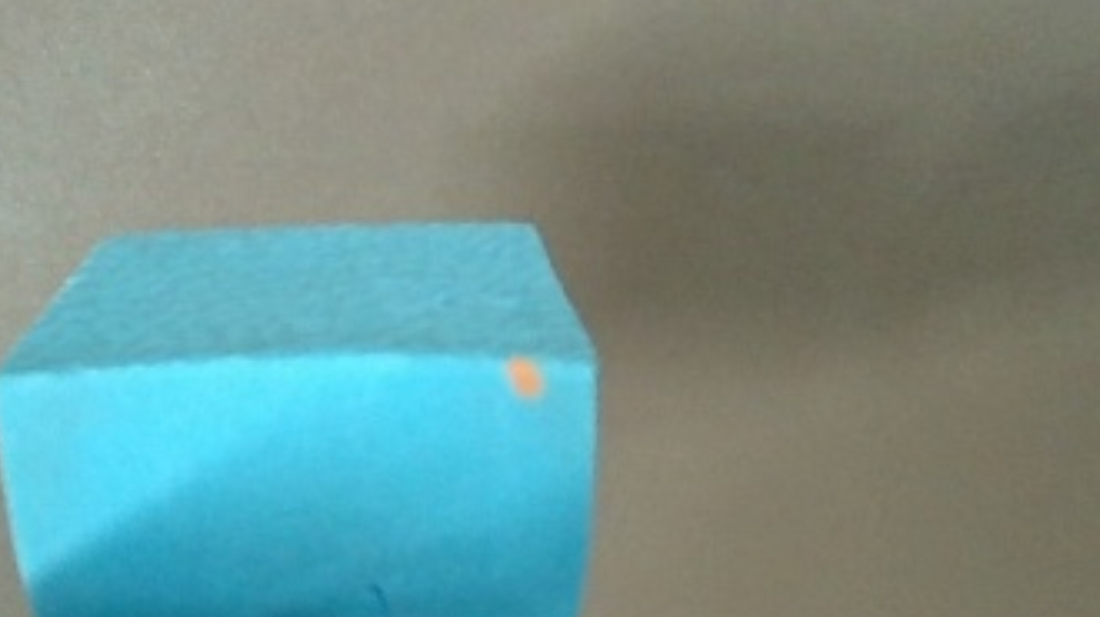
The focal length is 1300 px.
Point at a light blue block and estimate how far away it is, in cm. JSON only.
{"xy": [298, 455], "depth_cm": 12.2}
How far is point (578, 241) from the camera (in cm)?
27.1
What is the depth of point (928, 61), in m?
0.253
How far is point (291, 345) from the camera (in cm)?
12.2
